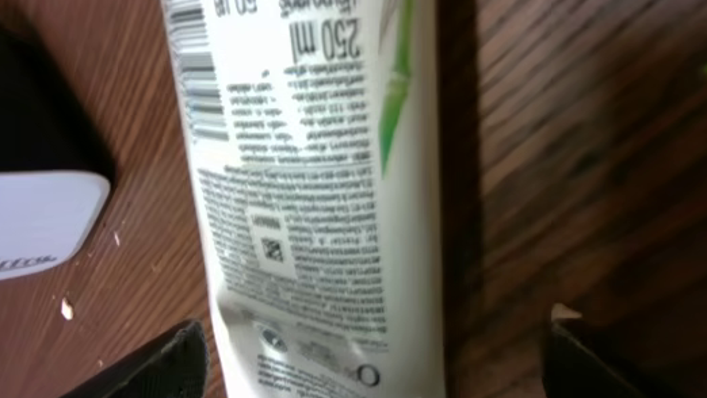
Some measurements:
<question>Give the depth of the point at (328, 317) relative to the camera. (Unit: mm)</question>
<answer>~84 mm</answer>
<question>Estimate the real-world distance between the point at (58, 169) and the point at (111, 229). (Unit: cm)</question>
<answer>~4.3 cm</answer>
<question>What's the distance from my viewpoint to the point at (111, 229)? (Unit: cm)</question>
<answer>~20.3 cm</answer>
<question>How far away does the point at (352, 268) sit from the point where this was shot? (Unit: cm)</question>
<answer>~7.8 cm</answer>
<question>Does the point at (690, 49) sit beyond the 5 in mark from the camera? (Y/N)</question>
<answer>N</answer>
